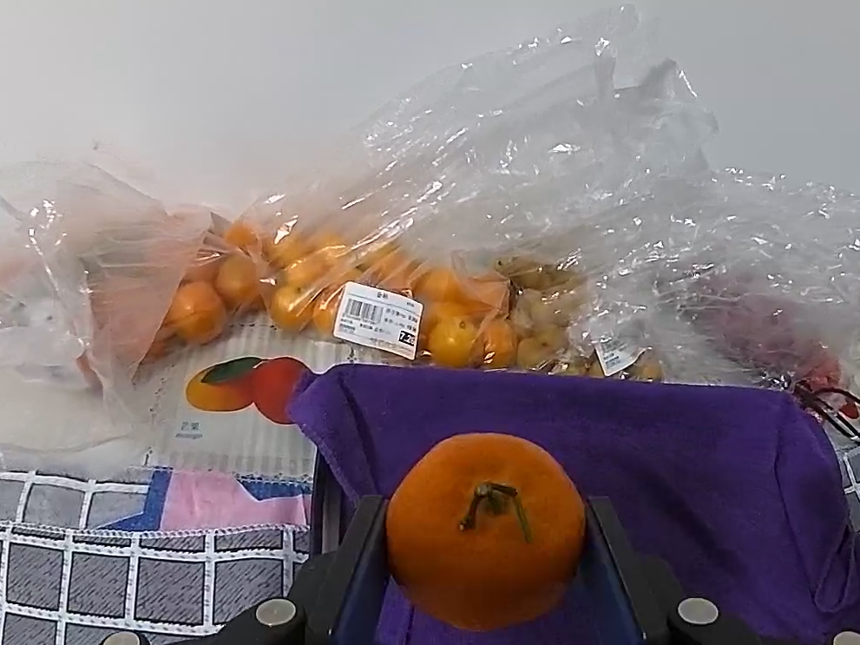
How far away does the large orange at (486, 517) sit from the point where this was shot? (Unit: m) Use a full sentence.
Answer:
The large orange at (486, 517) sits 0.10 metres from the camera.
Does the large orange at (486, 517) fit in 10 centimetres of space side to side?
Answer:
yes
